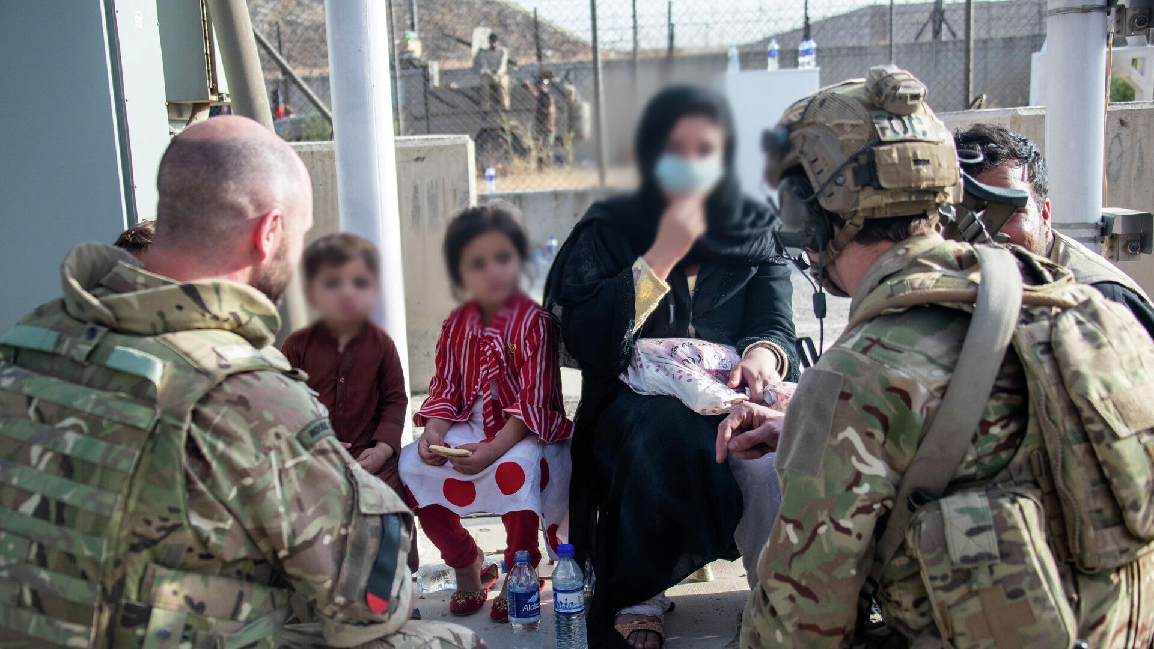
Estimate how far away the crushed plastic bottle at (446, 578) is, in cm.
333.0
